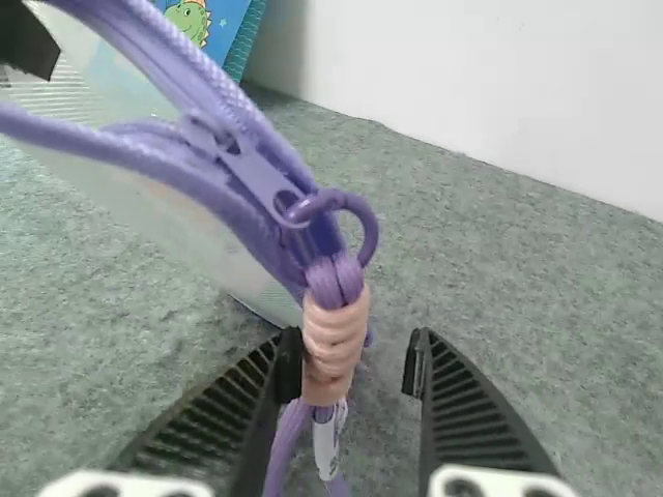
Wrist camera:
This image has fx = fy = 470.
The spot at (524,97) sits 43.0 cm from the camera.
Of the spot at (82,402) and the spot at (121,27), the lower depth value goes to the spot at (121,27).
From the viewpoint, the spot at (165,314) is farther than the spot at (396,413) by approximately 4.3 cm.
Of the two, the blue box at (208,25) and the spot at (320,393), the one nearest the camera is the spot at (320,393).
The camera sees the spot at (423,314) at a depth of 30.1 cm.
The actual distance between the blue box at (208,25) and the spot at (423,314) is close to 38.4 cm.
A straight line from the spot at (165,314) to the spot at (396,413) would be 15.0 cm long.
